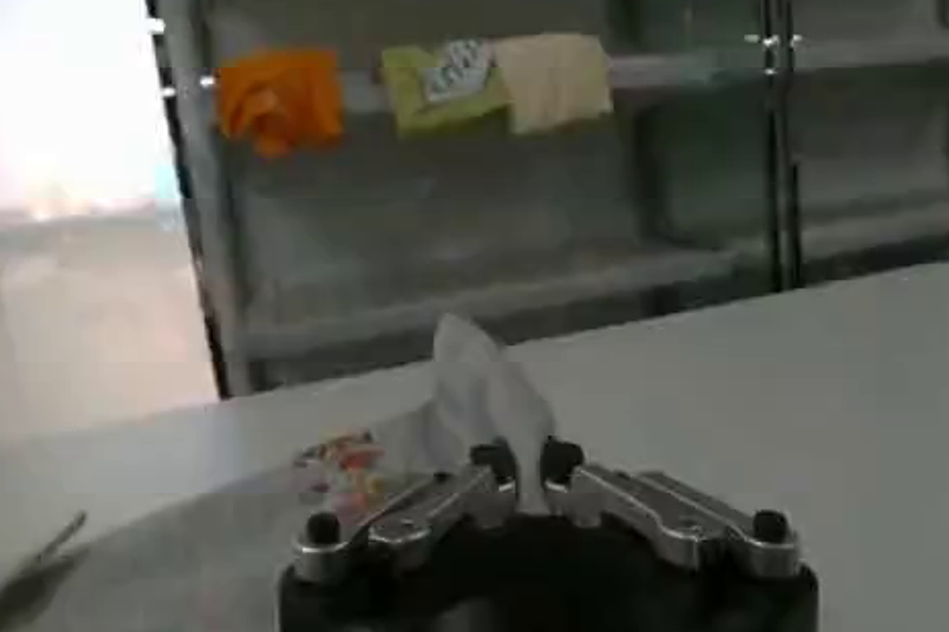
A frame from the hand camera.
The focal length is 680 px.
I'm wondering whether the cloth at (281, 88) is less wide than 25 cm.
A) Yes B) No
A

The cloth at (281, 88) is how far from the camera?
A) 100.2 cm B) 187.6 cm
A

